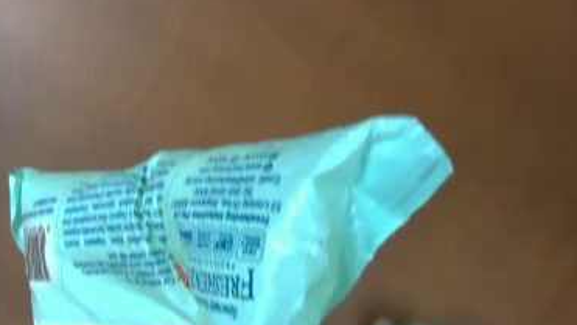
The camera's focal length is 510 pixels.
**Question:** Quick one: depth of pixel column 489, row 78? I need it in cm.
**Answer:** 34.0

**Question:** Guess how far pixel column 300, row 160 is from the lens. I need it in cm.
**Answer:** 8.2

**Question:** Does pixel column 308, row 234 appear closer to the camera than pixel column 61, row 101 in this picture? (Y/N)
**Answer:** Y

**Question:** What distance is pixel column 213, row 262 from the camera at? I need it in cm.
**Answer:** 7.8

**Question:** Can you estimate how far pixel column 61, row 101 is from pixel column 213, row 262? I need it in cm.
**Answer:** 25.0

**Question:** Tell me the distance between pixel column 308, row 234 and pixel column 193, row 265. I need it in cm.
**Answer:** 2.1

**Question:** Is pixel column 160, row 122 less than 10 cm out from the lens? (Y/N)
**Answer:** N

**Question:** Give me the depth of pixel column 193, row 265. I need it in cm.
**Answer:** 8.2

